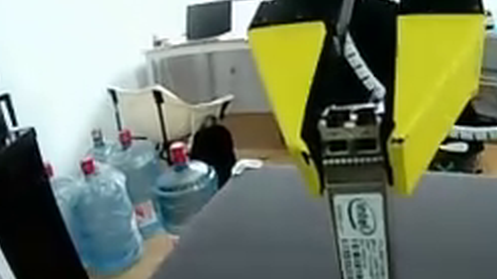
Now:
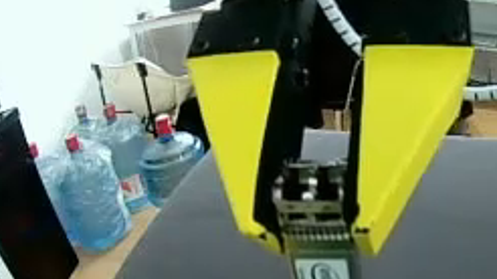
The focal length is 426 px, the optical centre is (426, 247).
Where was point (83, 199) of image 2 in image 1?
[96, 222]
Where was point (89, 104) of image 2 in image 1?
[105, 128]
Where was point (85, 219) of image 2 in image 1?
[98, 242]
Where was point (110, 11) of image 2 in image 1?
[127, 36]
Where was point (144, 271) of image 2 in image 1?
out of view
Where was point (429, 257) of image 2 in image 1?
out of view
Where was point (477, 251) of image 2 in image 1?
out of view
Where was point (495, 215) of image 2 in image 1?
out of view
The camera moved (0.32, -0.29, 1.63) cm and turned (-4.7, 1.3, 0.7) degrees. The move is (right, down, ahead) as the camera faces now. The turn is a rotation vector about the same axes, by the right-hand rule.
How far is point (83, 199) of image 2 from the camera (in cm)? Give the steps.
In image 1: (96, 222)
Lens distortion: too large to triangulate
Estimated depth ≈ 125.6 cm
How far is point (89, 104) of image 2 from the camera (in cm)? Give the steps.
In image 1: (105, 128)
Lens distortion: too large to triangulate
Estimated depth ≈ 167.7 cm
